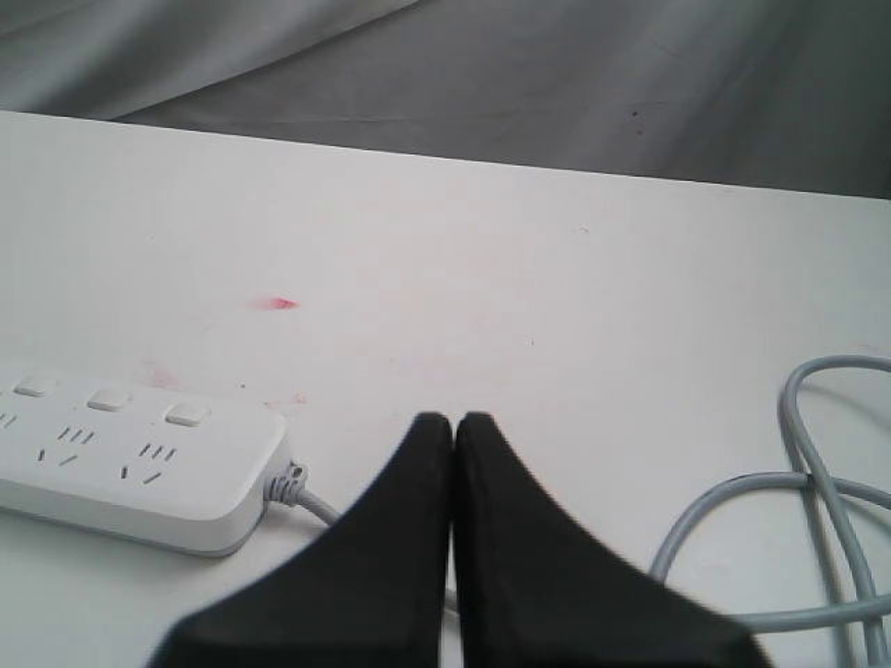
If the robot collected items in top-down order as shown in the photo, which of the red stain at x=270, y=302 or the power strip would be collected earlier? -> the red stain
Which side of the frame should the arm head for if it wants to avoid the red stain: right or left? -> right
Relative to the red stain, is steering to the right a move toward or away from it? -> away from
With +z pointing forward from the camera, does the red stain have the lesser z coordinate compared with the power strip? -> no
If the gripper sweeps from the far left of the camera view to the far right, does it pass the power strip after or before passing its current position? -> before
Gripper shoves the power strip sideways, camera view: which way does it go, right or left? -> left
